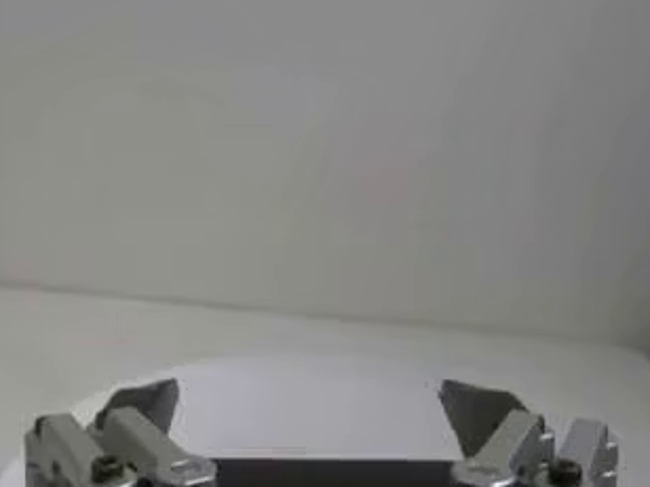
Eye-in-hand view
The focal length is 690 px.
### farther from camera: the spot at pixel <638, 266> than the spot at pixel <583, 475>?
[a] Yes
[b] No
a

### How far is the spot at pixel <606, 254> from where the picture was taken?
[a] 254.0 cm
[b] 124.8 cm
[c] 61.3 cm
c

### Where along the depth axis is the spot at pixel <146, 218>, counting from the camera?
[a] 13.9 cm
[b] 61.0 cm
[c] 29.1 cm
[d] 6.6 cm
b

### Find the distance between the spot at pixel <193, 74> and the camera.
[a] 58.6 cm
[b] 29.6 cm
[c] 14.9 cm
a

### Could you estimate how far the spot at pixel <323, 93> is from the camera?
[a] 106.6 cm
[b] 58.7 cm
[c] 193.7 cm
b

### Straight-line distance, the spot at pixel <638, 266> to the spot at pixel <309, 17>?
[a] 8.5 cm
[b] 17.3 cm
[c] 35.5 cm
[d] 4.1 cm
c

